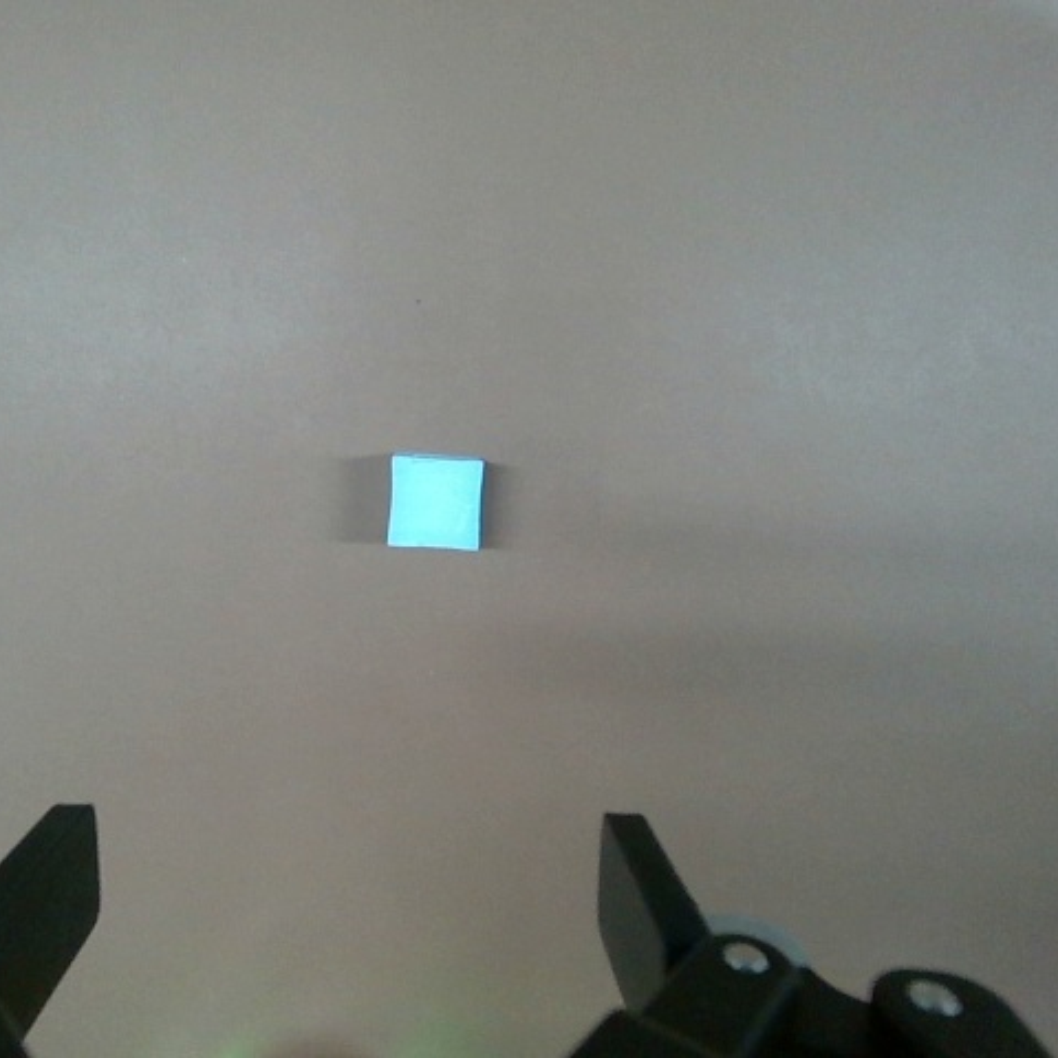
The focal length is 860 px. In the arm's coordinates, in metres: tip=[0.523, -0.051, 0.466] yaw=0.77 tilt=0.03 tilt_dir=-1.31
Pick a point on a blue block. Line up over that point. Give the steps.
Blue block: pixel (433, 486)
Going straight down, the gripper lands at: (399, 552)
Offset right in the picture ~ 0.025 m
Offset up in the picture ~ 0.051 m
Picture right, in the arm's axes = (cos(yaw), sin(yaw)) = (cos(0.77), sin(0.77)) = (0.718, 0.696)
Picture up, in the arm's axes = (-sin(yaw), cos(yaw)) = (-0.696, 0.718)
Move = offset right * picture right + offset up * picture up = 0.025 * (0.718, 0.696) + 0.051 * (-0.696, 0.718) = (-0.018, 0.054) m
Goal = tip + move = (0.523, -0.051) + (-0.018, 0.054) = (0.505, 0.003) m
Length of the move = sqrt((-0.018)**2 + 0.054**2) = 0.057 m
Lined up before moving (within 0.02 m)? 0.057 >= 0.02, so no
